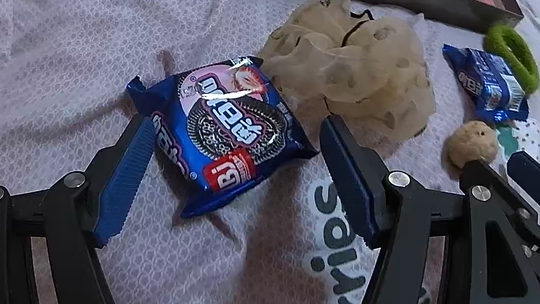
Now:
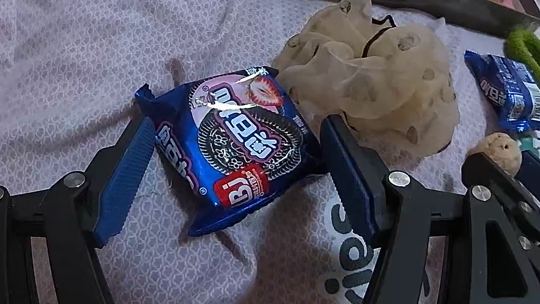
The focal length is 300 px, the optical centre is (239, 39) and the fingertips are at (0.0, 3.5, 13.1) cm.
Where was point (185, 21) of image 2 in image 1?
[175, 16]
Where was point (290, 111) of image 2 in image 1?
[273, 98]
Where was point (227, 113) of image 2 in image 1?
[214, 102]
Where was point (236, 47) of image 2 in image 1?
[222, 40]
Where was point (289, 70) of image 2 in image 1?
[273, 60]
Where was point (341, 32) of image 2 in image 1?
[322, 25]
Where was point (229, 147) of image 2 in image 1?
[217, 134]
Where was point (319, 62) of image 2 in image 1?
[300, 52]
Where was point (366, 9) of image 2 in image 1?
[346, 4]
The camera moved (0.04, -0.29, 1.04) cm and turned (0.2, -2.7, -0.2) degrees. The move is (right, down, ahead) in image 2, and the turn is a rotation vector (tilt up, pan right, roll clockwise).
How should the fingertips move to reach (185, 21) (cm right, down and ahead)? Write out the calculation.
Same point in image 1: (175, 16)
Lens distortion: small
With the camera's turn undone = (175, 16) rotated by (-0.2, 2.7, 0.2) degrees = (190, 17)
Disparity in x = 190 - 185 = 5 px, too small to triangulate
Estimated depth ≈ 16.6 cm
Right of the camera = (x - centre x) × depth / focal length = (185 - 239) × 16.6 / 300 = -3.0 cm
Down from the camera = (y - centre y) × depth / focal length = (21 - 39) × 16.6 / 300 = -1.0 cm
Offset = (right, down, depth) - fingertips = (-3.0, -1.0, 16.6) - (0.0, 3.5, 13.1) = (-3.0, -4.5, 3.5) cm
Is that point where the fingertips would close? no
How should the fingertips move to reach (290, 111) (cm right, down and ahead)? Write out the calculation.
Same point in image 1: (273, 98)
Lens distortion: too large to triangulate
Estimated depth ≈ 11.7 cm
Right of the camera = (x - centre x) × depth / focal length = (290 - 239) × 11.7 / 300 = 2.0 cm
Down from the camera = (y - centre y) × depth / focal length = (111 - 39) × 11.7 / 300 = 2.8 cm
Offset = (right, down, depth) - fingertips = (2.0, 2.8, 11.7) - (0.0, 3.5, 13.1) = (2.0, -0.7, -1.4) cm
Is that point where the fingertips would close? maybe
